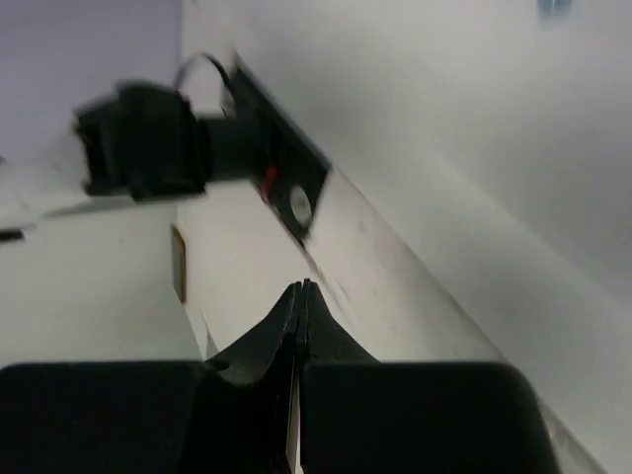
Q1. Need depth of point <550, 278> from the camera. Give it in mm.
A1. 163

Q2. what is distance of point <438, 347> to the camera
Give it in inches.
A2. 8.7

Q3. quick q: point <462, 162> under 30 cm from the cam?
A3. yep

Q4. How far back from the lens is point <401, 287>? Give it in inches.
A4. 9.5

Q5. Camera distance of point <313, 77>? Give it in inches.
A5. 11.4

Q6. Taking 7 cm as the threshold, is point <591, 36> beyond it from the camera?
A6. yep

